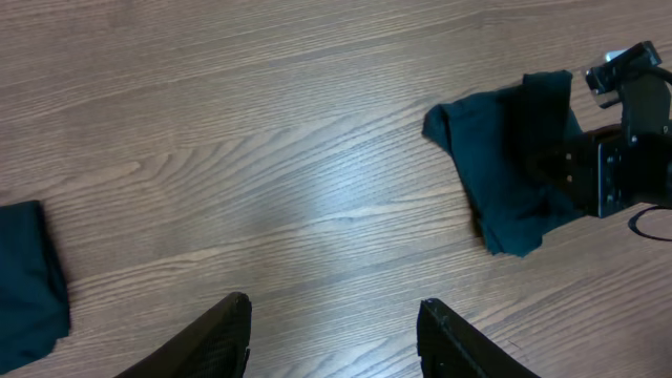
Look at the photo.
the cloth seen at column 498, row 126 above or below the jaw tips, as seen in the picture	above
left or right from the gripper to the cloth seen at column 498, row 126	right
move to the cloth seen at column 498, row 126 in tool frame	215 mm right; 52 mm down; 376 mm forward
